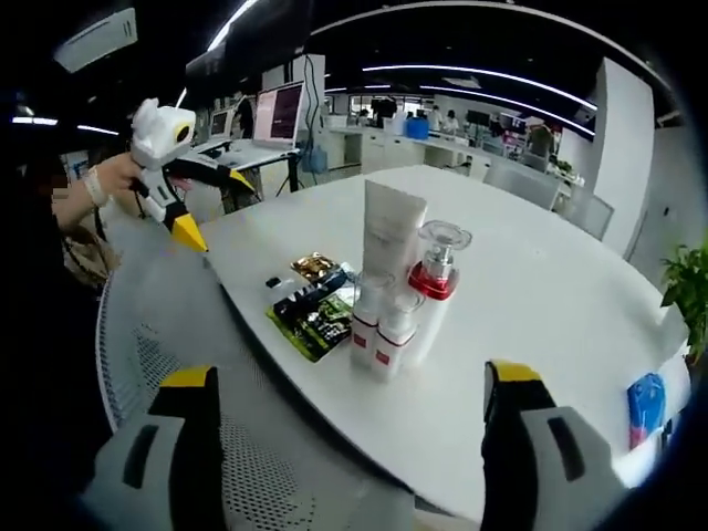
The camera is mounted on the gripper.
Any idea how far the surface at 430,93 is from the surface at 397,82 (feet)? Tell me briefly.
Estimated: 2.9 ft.

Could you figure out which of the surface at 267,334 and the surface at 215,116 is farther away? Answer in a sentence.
The surface at 215,116 is the more distant one.

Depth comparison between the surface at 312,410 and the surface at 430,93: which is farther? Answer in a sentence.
That would be the surface at 430,93.

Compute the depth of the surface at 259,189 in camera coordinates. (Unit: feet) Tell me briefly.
About 6.5 ft from the camera.

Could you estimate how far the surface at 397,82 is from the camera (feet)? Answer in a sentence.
I'd say 14.4 ft.

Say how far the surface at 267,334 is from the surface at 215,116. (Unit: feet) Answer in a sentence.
That's roughly 5.8 ft.

